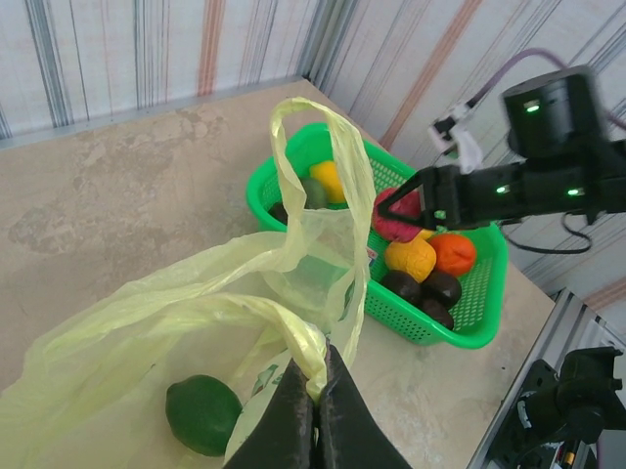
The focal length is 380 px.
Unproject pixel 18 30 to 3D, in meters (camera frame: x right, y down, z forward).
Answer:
(-0.366, -0.253, 0.475)

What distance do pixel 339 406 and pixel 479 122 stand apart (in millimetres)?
776

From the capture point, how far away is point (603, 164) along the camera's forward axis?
316 mm

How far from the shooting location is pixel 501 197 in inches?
14.73

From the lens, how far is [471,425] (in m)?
0.501

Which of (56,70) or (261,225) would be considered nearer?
(261,225)

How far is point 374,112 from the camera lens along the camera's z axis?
87.8cm

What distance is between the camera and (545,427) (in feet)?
1.603

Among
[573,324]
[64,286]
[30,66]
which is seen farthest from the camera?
[573,324]

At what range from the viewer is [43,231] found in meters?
0.468

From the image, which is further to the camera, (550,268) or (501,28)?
(550,268)

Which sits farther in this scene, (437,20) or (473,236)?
(437,20)

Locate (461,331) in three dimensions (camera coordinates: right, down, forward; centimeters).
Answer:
(20.5, 13.4, 51.1)

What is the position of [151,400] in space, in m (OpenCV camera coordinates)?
(-0.162, 0.172, 0.388)

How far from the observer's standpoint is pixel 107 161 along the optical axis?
22.22 inches

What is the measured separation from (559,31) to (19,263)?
0.827m

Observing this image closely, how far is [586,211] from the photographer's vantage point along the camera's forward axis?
34.0 centimetres

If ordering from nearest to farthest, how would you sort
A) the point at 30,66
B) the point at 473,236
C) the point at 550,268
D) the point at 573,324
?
the point at 30,66
the point at 473,236
the point at 573,324
the point at 550,268

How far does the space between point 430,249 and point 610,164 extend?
0.284 meters

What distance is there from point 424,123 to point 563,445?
608 millimetres

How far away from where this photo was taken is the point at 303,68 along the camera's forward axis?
0.921m

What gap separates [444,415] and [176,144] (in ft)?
1.875

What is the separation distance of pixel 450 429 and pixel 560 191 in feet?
1.080
